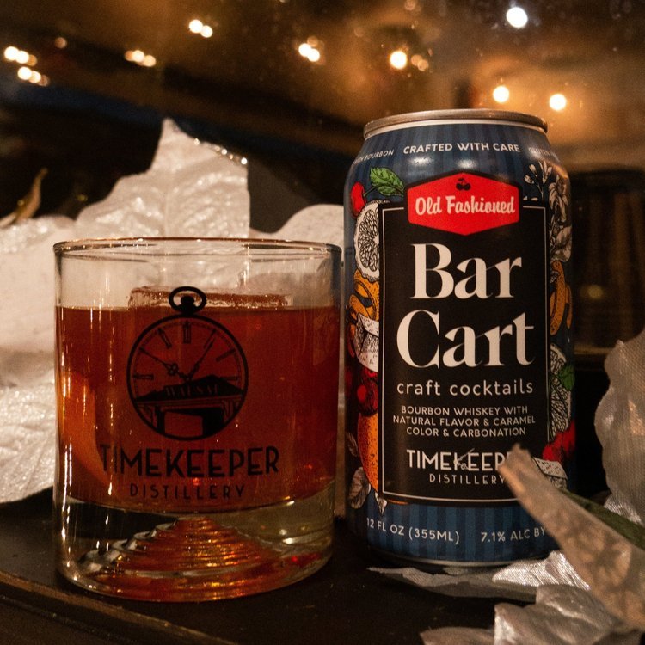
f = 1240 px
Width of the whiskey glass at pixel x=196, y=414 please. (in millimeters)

about 75 mm

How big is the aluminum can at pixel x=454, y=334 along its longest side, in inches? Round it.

about 5 in

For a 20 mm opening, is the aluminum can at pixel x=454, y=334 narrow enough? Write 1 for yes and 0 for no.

0

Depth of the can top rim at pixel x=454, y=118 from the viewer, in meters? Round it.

about 0.35 m

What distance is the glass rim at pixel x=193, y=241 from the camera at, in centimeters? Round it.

about 34 cm

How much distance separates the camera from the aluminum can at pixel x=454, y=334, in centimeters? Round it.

about 34 cm

